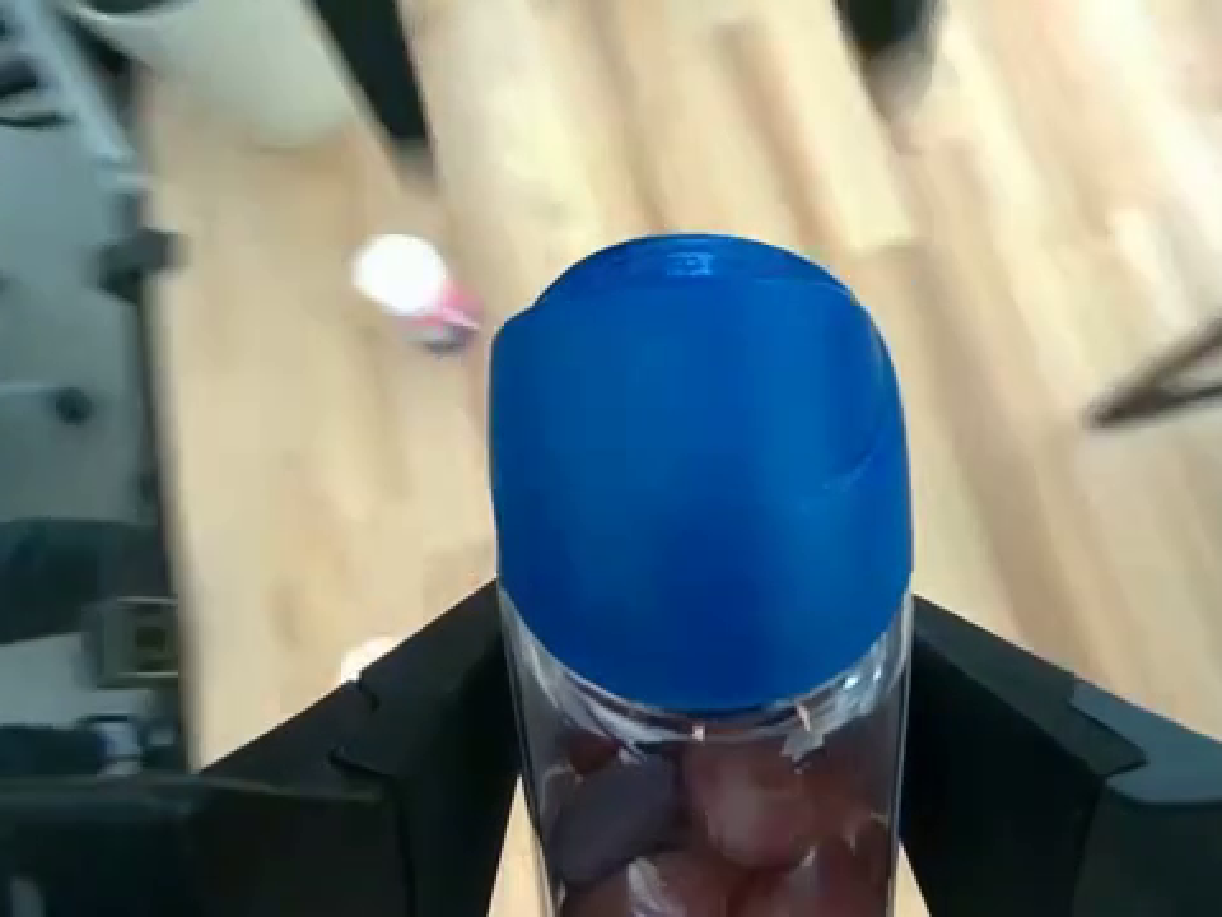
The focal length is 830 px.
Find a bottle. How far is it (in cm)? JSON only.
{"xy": [703, 459], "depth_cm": 7.1}
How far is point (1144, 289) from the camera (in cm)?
43.9
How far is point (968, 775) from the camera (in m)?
0.08
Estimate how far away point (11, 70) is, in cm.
60.3
